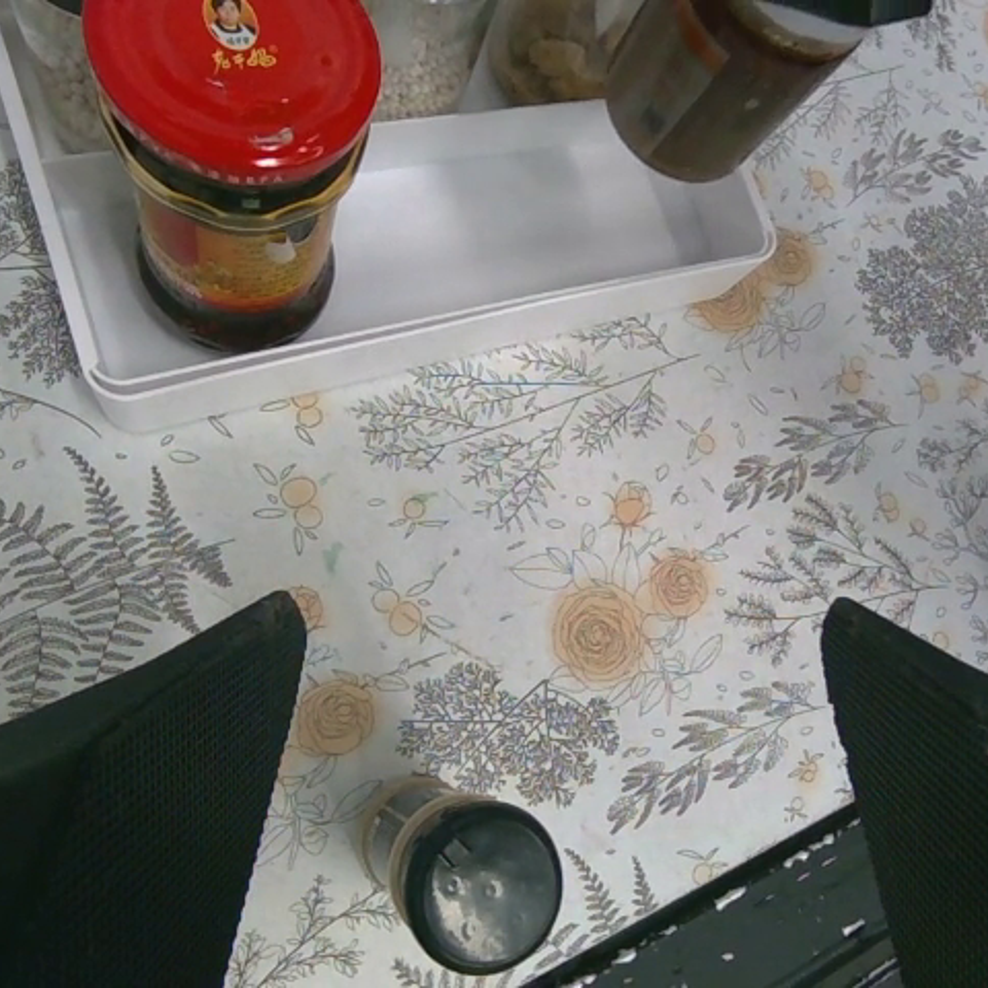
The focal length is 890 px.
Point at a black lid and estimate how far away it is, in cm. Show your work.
Position in the image: (480, 869)
Edges: (404, 889), (560, 889)
Size in the image = 560 - 404 = 156 px
Physical size ≈ 3.9 cm
Distance from the camera = focal length * physical size / size in the image = 890 * 3.9 / 156 = 22.2 cm
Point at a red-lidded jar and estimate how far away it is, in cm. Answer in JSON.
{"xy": [237, 81], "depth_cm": 20.2}
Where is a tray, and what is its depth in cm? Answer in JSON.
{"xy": [517, 237], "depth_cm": 37.3}
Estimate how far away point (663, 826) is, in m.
0.349
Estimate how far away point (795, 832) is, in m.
0.369
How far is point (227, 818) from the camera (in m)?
0.116
